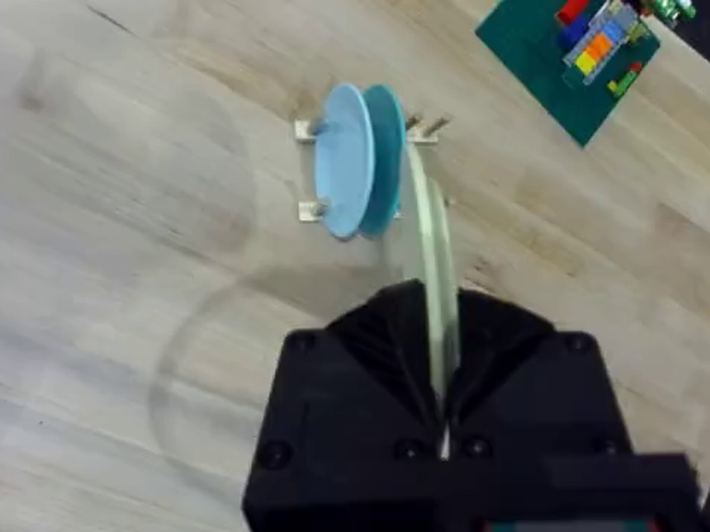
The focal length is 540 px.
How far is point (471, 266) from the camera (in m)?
0.515
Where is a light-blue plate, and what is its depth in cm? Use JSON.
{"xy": [345, 155], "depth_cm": 39.8}
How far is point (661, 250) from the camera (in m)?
0.596
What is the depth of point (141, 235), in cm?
41.8
